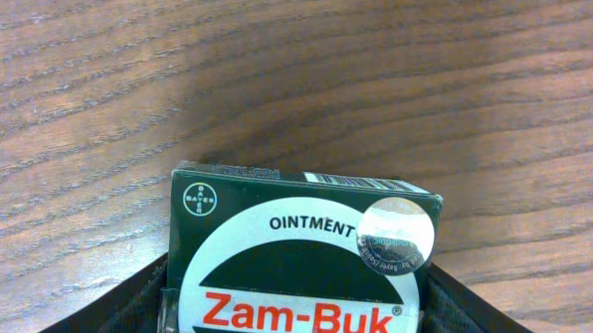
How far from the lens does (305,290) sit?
2.87 inches

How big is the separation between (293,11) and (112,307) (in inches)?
3.34

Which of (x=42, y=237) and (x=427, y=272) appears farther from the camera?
(x=42, y=237)

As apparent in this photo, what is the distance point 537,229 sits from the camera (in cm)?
10.3

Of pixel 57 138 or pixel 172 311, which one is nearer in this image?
pixel 172 311

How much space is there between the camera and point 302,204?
0.234ft

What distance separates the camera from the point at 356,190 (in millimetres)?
72

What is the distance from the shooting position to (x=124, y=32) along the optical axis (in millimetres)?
90

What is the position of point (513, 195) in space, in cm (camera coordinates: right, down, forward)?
(6.8, 0.9, 10.1)

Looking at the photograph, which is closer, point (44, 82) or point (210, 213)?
point (210, 213)

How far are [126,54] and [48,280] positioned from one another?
73 millimetres

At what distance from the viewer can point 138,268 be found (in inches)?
3.87

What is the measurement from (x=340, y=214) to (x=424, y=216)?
0.019 metres

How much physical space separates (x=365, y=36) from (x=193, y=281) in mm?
80

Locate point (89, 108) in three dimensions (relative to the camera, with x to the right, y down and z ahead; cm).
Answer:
(-6.0, -1.7, 9.2)

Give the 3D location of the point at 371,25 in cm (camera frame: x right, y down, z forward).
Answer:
(2.2, -4.1, 9.3)

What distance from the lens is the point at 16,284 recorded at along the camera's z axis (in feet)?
0.320

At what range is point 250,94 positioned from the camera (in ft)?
0.308

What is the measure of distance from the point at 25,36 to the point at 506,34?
13.9cm

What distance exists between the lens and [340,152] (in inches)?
3.81

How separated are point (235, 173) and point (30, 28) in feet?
0.247
